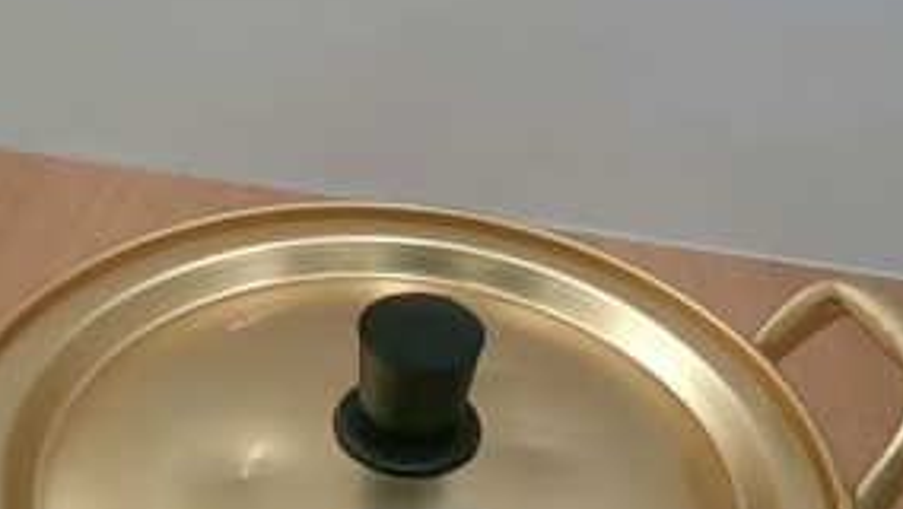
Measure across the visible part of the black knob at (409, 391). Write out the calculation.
Physical size ~ 3.3 cm
Edges: (404, 475), (415, 294)
Size in pixels = sqrt((415 - 404)**2 + (475 - 294)**2) = 181 px
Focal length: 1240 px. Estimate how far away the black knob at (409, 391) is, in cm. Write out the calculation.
Distance from the camera = focal length * physical size / size in pixels = 1240 * 3.3 / 181 = 22.6 cm
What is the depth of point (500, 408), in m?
0.245
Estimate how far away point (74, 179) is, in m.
0.418
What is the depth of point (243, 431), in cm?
23.0
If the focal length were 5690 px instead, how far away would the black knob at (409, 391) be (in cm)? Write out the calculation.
Distance from the camera = focal length * physical size / size in pixels = 5690 * 3.3 / 181 = 103.7 cm
